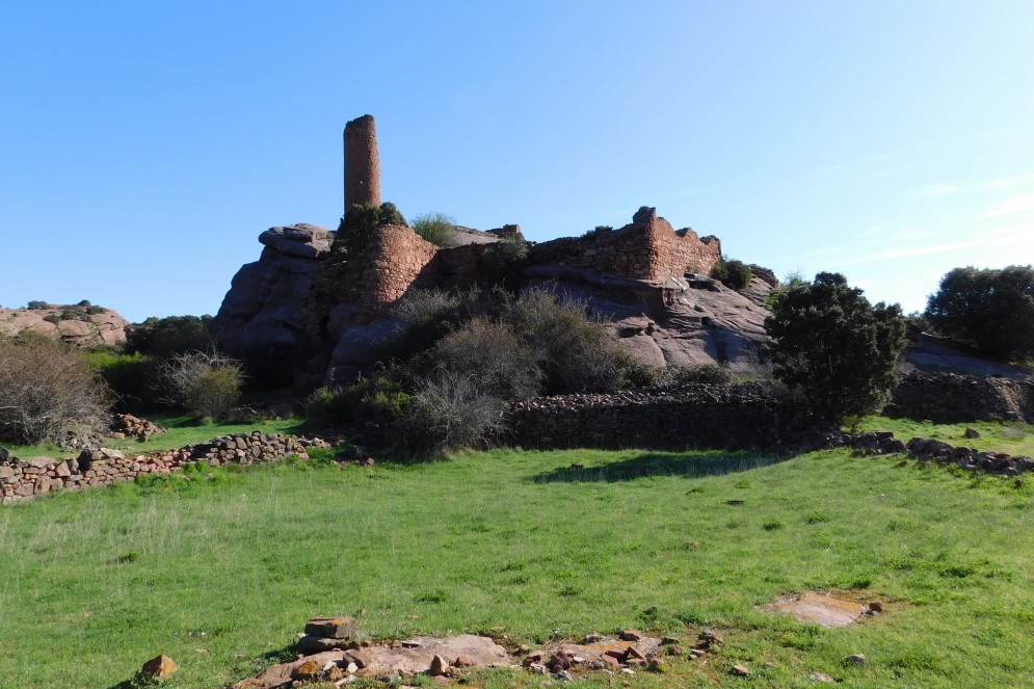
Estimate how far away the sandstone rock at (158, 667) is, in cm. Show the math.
Edges: (141, 667), (177, 667)
Actual size ≈ 26.6 cm
Apparent size = 177 - 141 = 36 px
Focal length ≈ 770 px
Distance = focal length · actual size / apparent size = 770 · 26.6 / 36 = 568.9 cm
